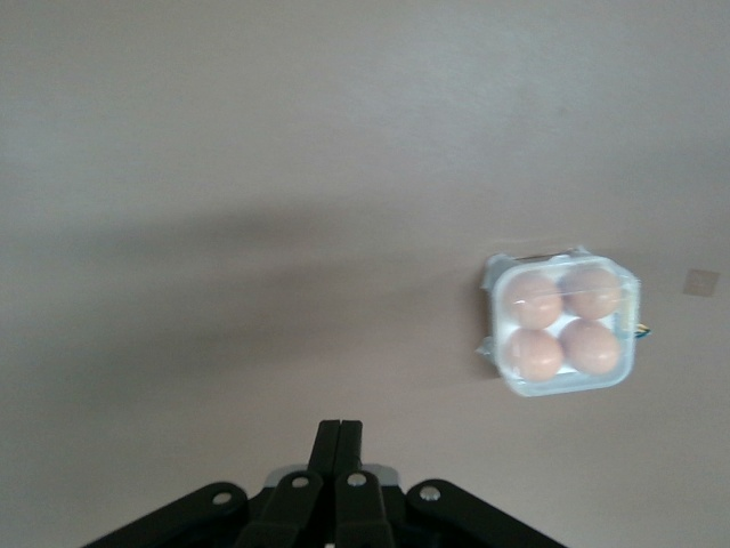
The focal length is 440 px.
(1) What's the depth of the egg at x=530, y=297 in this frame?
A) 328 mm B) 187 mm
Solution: A
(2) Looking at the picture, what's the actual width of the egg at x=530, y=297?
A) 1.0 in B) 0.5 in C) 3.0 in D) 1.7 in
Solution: D
